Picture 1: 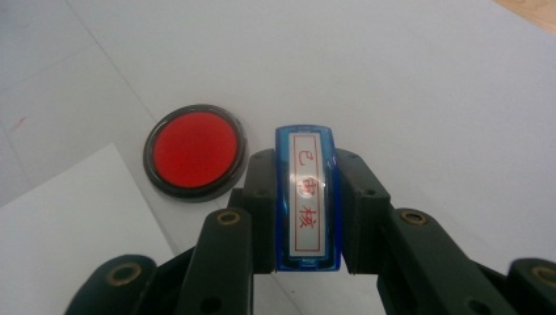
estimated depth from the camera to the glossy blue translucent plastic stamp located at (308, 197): 3 inches
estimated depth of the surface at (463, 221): 7 inches
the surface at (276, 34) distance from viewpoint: 10 inches
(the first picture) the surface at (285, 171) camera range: 3 inches
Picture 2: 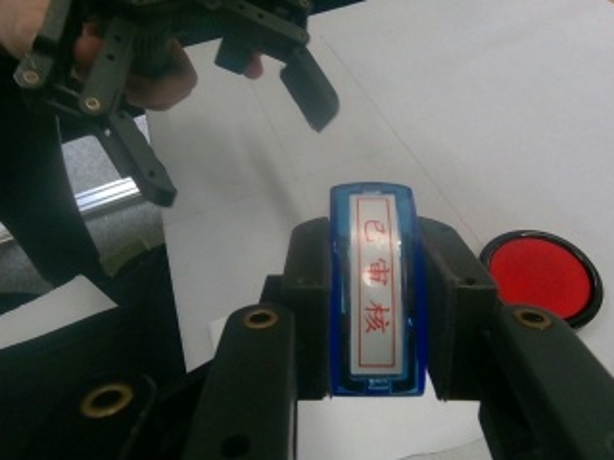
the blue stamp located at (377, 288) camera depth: 3 inches
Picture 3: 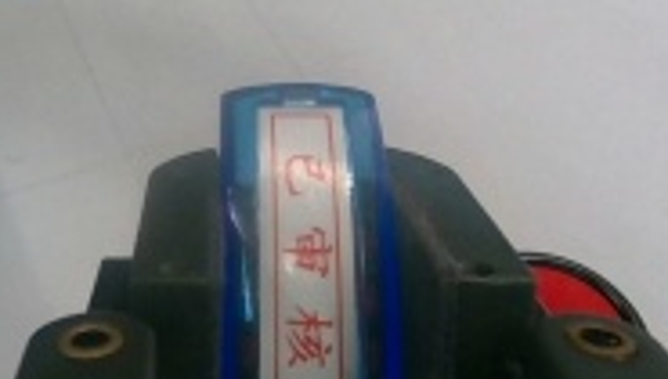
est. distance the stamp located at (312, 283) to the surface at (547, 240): 10 inches
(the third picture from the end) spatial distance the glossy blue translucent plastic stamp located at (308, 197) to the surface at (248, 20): 9 inches
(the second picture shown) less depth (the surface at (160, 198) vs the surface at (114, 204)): the surface at (160, 198)
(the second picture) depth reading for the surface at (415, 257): 3 inches
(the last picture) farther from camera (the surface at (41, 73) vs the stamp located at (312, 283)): the surface at (41, 73)
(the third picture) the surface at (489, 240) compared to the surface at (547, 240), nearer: the surface at (489, 240)
